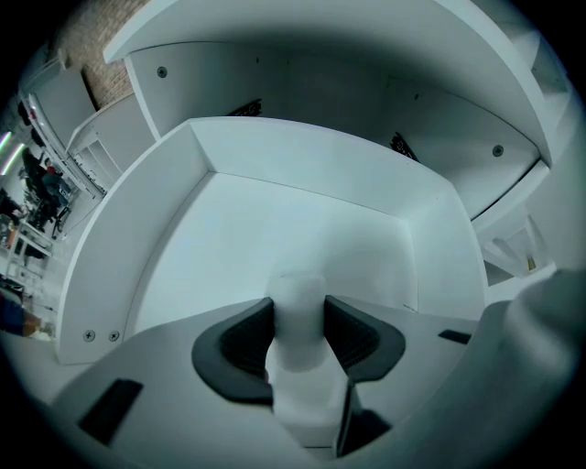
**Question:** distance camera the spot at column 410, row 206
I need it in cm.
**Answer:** 15.3 centimeters

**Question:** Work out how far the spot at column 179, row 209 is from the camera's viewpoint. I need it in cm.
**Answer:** 15.3 centimeters

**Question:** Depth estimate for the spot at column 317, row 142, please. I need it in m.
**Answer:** 0.127 meters

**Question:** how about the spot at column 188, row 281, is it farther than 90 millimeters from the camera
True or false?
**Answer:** True

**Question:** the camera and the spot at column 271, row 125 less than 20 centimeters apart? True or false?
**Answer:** True

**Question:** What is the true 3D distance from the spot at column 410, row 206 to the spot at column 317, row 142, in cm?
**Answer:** 14.8 centimeters

